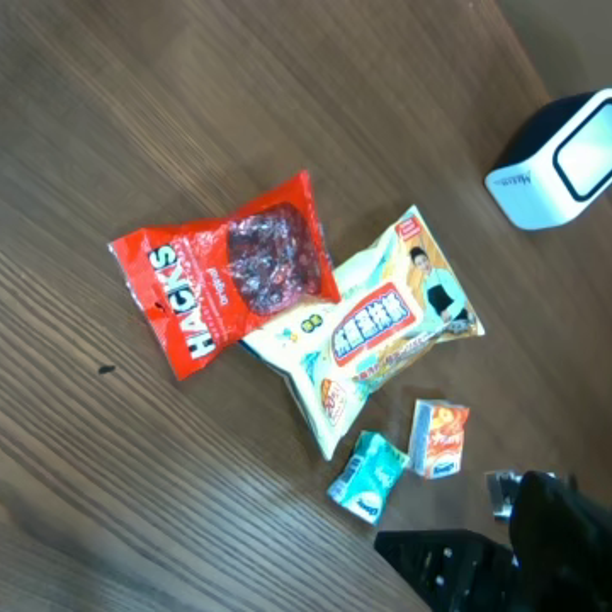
Input: If the image gets a direction arrow showing which way the yellow wipes pack must move to reach the gripper, does it point left or right? Answer in JSON.
Output: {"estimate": "left"}
Input: To push the yellow wipes pack away from the red packet at (220, 272), which side of the yellow wipes pack does my hand go on, left or right, from the camera's view? Answer in JSON.
Output: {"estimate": "left"}
